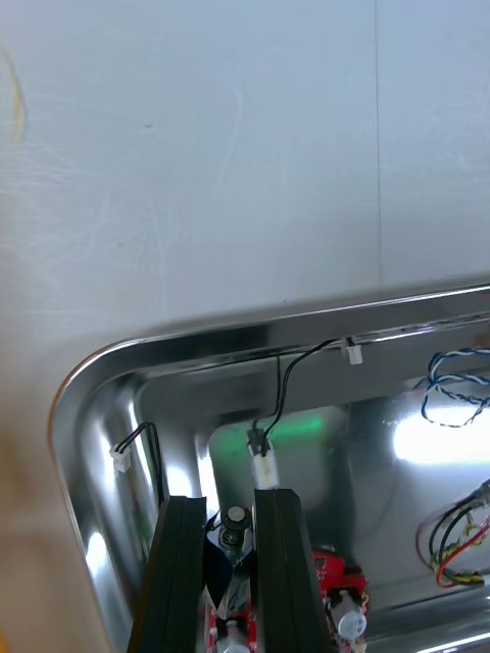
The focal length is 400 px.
Seen from the camera, of point (152, 93) and point (437, 221) the further one is point (437, 221).
The camera depth at point (125, 200) is 15.6 centimetres.
Looking through the camera, point (410, 409) is about 20.1 centimetres away.
The photo places point (380, 190) at a depth of 16.9 centimetres.
From the viewpoint of this photo, point (93, 628) is 21.4 centimetres away.
The camera is separated from point (99, 123) by 14.7 centimetres.
The vector from point (152, 93) to point (99, 123) has a length of 2.3 centimetres.
